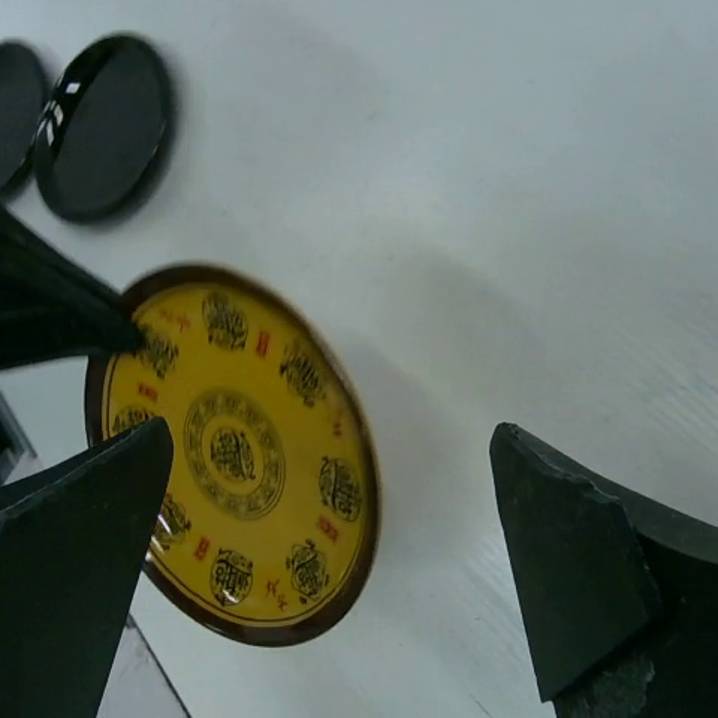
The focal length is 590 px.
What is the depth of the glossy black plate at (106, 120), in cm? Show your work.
Real size ≈ 14.5 cm
Edges: (73, 220), (137, 38)
Size in pixels = √((137 − 73)² + (220 − 38)²) = 193 px
Distance = focal length × real size ÷ size in pixels = 590 × 14.5 ÷ 193 = 44.3 cm
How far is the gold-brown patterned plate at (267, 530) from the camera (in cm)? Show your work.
Real size ≈ 15.0 cm
Edges: (160, 271), (315, 635)
Size in pixels = √((315 − 160)² + (635 − 271)²) = 396 px
Distance = focal length × real size ÷ size in pixels = 590 × 15.0 ÷ 396 = 22.3 cm
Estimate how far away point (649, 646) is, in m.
0.07
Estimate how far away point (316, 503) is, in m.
0.22
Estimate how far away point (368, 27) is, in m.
0.35
